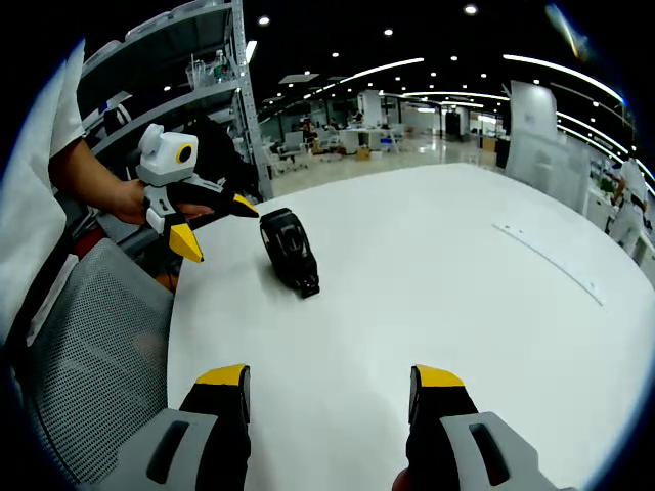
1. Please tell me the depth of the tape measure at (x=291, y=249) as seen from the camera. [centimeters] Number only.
26.3
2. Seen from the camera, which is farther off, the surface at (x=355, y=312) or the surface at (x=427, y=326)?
surface at (x=355, y=312)
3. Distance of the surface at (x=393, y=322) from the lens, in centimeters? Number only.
21.1
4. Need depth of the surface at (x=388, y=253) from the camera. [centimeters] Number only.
31.2
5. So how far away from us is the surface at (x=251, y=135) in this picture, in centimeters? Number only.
88.5
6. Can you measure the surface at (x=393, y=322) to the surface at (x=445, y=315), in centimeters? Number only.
5.9
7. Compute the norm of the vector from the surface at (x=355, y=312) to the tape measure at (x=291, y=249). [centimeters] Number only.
10.8
